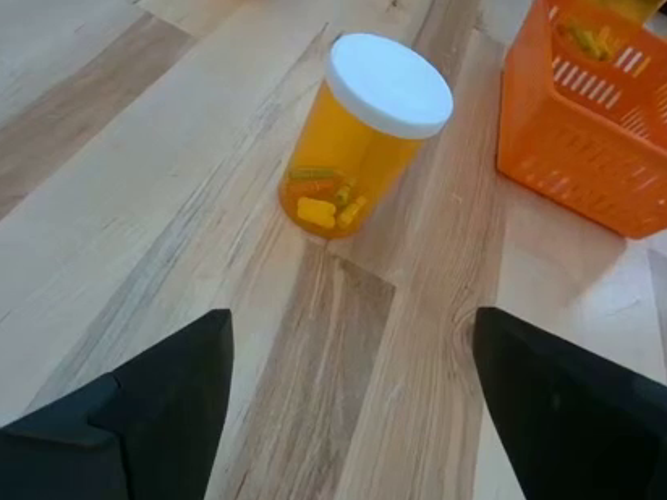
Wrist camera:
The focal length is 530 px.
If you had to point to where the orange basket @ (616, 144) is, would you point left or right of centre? right
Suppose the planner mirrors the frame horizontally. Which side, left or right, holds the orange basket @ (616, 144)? left
